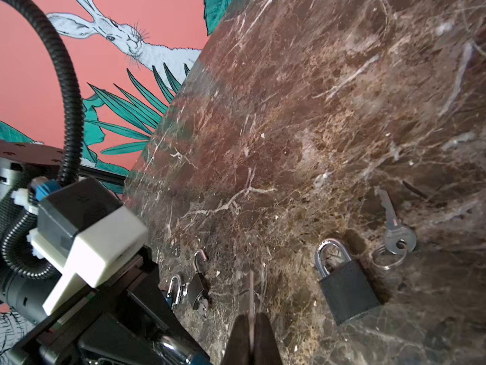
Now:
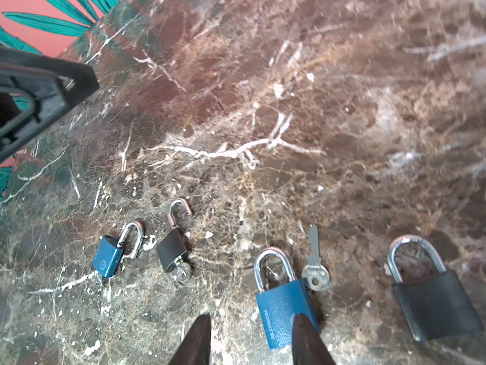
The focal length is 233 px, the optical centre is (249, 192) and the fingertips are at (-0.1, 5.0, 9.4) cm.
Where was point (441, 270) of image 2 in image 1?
[348, 261]
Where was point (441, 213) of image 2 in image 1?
[350, 215]
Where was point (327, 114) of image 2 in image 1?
[274, 159]
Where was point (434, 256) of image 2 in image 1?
[343, 251]
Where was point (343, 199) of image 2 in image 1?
[290, 222]
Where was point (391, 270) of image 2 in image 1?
[320, 270]
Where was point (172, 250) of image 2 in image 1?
[195, 290]
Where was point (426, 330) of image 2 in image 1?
[336, 313]
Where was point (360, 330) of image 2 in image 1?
[313, 328]
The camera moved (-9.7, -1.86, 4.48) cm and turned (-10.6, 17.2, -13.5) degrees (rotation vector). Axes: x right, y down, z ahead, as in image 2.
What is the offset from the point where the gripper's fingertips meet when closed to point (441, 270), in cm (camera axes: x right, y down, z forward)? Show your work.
Same point in image 1: (348, 261)
Lens distortion: small
Without the rotation = (348, 261) rotated by (10.6, -17.2, 13.5) degrees = (259, 224)
Shift in x = 259 - 441 = -182 px
Pixels from centre = 259 - 249 = 10 px
Depth = (focal length * move right - pixels from centre * move ahead) / shift = (233 * (-9.7) - 10 * 4.48) / (-182) = (-2260.1 - 44.8) / (-182) = -2304.9 / (-182) = 12.7 cm
Right of the camera ~ 10.5 cm
Down from the camera ~ 3.9 cm
From the fingertips = (right, down, depth) - fingertips = (10.5, 3.9, 12.7) - (-0.1, 5.0, 9.4) = (10.6, -1.1, 3.3) cm
Between the fingers? no
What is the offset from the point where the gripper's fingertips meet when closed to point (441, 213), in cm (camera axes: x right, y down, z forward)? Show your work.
Same point in image 1: (350, 215)
Lens distortion: small
Without the rotation = (350, 215) rotated by (10.6, -17.2, 13.5) degrees = (272, 185)
Shift in x = 272 - 441 = -169 px
Pixels from centre = 272 - 249 = 23 px
Depth = (focal length * move right - pixels from centre * move ahead) / shift = (233 * (-9.7) - 23 * 4.48) / (-169) = (-2260.1 - 103.04) / (-169) = -2363.14 / (-169) = 14.0 cm
Right of the camera ~ 11.6 cm
Down from the camera ~ 1.1 cm
From the fingertips = (right, down, depth) - fingertips = (11.6, 1.1, 14.0) - (-0.1, 5.0, 9.4) = (11.7, -3.9, 4.6) cm
Between the fingers? no
